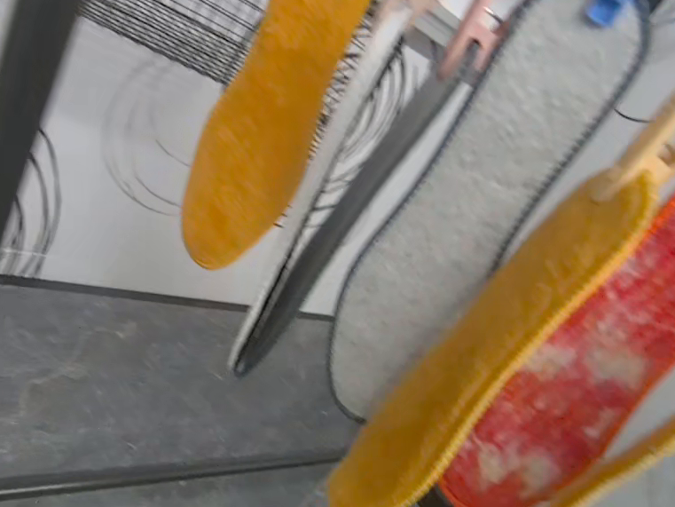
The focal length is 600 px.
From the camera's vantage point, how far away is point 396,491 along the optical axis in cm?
29.5

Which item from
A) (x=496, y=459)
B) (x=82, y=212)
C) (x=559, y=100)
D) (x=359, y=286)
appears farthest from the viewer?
(x=82, y=212)

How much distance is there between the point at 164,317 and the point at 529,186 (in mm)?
463

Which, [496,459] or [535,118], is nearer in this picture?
[496,459]

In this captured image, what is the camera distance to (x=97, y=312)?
60.7cm

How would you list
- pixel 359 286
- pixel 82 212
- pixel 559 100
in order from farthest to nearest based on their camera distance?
pixel 82 212 → pixel 359 286 → pixel 559 100

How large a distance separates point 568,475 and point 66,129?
0.53m

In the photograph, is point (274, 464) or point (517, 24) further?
point (274, 464)

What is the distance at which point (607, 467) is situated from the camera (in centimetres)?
26.5

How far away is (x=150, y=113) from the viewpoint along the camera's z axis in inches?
24.76

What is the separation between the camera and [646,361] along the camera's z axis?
10.63 inches

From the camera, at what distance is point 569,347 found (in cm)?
28.1

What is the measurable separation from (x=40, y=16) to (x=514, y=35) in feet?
0.79

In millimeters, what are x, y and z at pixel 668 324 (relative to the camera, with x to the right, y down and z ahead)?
(129, 29, 267)

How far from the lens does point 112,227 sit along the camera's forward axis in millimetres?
667

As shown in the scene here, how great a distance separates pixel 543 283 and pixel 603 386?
48 mm

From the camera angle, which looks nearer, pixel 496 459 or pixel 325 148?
pixel 496 459

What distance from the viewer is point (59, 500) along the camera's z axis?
0.41m

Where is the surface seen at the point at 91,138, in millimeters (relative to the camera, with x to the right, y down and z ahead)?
(-258, -112, 603)

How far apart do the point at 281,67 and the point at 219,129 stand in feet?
0.20

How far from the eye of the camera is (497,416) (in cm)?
29.5

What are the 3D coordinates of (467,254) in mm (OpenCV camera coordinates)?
(66, 3, 342)

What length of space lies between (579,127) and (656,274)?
0.276 ft
